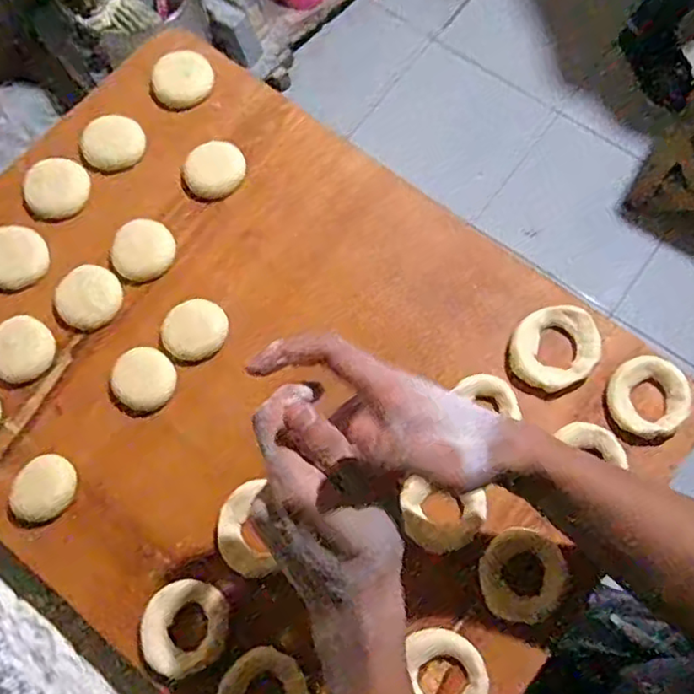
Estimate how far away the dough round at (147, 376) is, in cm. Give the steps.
Endpoints: (143, 346), (143, 415)
True size ~ 5.5 cm
Apparent size = 415 - 346 = 69 px
Focal length ~ 650 px
Distance from the camera = focal length * true size / apparent size = 650 * 5.5 / 69 = 51.8 cm
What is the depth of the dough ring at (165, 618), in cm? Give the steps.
Endpoints: (182, 579), (182, 679)
True size ~ 7.2 cm
Apparent size = 679 - 579 = 100 px
Distance from the camera = focal length * true size / apparent size = 650 * 7.2 / 100 = 46.8 cm
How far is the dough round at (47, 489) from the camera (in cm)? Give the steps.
Endpoints: (44, 454), (43, 524)
True size ~ 5.4 cm
Apparent size = sqrt((44 - 43)**2 + (524 - 454)**2) = 70 px
Distance from the camera = focal length * true size / apparent size = 650 * 5.4 / 70 = 50.1 cm
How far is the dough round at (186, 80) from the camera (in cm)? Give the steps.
Endpoints: (150, 80), (214, 80)
True size ~ 5.8 cm
Apparent size = 214 - 150 = 64 px
Distance from the camera = focal length * true size / apparent size = 650 * 5.8 / 64 = 58.9 cm
